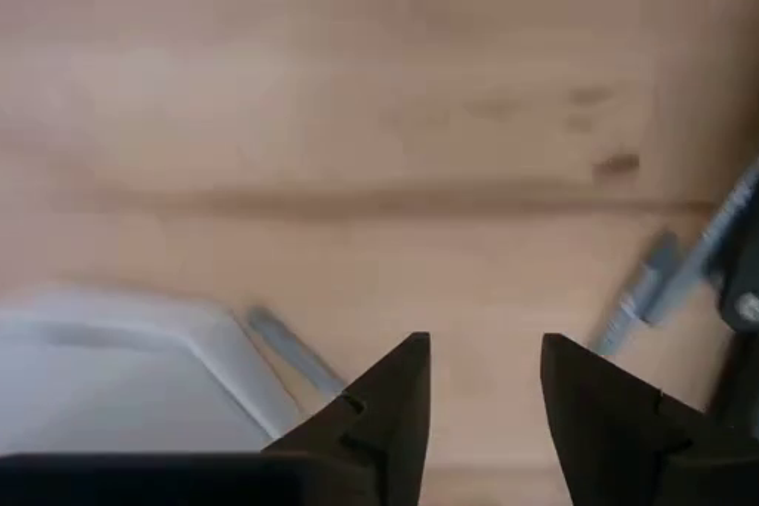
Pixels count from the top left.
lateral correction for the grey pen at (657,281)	right
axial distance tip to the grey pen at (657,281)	6.5 centimetres
